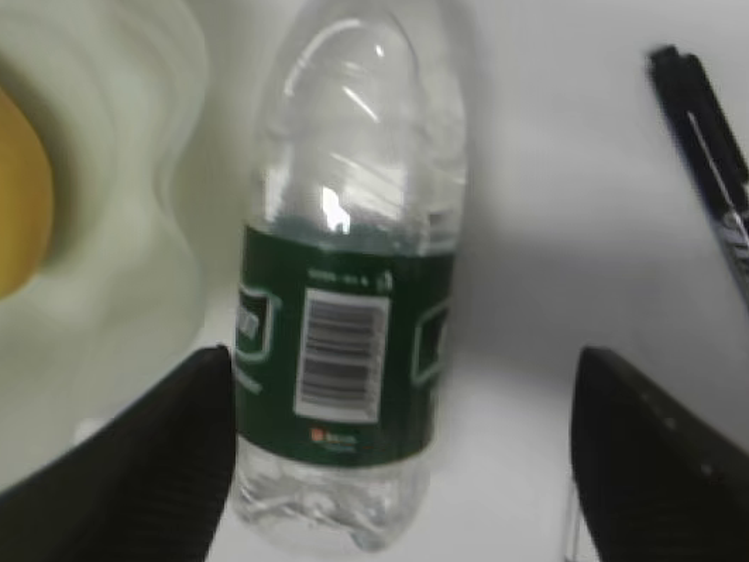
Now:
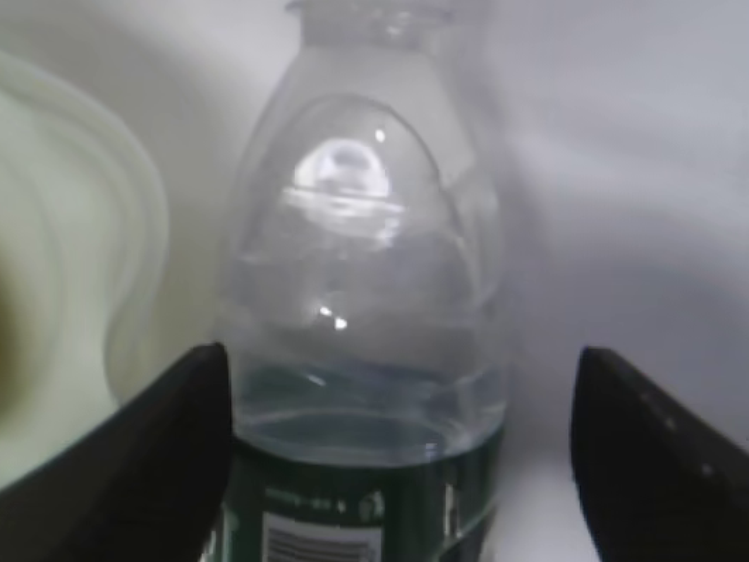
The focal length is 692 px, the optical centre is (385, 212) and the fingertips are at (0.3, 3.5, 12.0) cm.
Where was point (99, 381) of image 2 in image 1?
[149, 208]
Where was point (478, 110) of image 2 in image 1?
[453, 28]
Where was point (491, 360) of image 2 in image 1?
[449, 200]
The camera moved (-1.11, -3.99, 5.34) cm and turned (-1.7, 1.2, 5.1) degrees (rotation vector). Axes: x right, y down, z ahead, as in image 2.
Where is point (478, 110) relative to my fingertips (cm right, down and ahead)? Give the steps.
Same point in image 1: (453, 28)
Lens distortion: small
Without the rotation = (453, 28) rotated by (1.7, -1.2, -5.1) degrees = (421, 1)
Shift in y = 1 - 110 = -109 px
Pixels from centre = 1 - 212 = -211 px
Depth = (focal length · move down - pixels from centre · move ahead) / shift = (692 · (-3.99) - (-211) · 5.34) / (-109) = (-2761.08 - (-1126.74)) / (-109) = -1634.34 / (-109) = 15.0 cm
Right of the camera = (x - centre x) · depth / focal length = (478 - 385) · 15.0 / 692 = 2.0 cm
Down from the camera = (y - centre y) · depth / focal length = (110 - 212) · 15.0 / 692 = -2.2 cm
Offset = (right, down, depth) - fingertips = (2.0, -2.2, 15.0) - (0.3, 3.5, 12.0) = (1.7, -5.7, 3.0) cm
Would the fingertips close on that exact spot? no
